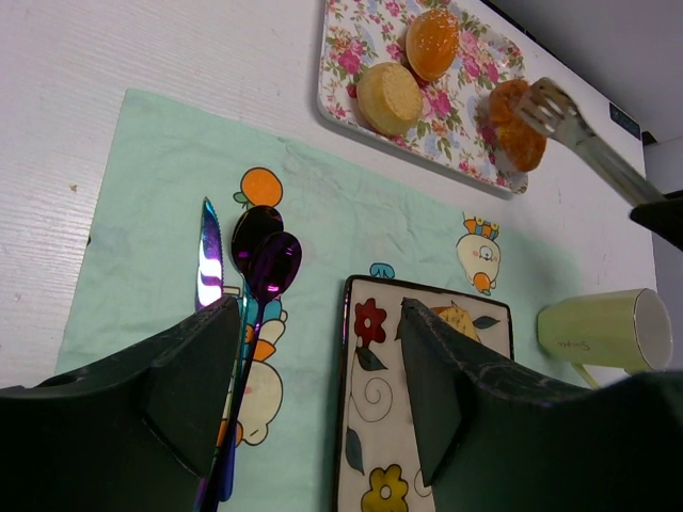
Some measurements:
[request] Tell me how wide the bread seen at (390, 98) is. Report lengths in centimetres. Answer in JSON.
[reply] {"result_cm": 5.9}
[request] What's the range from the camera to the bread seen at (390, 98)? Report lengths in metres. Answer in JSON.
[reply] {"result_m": 0.372}
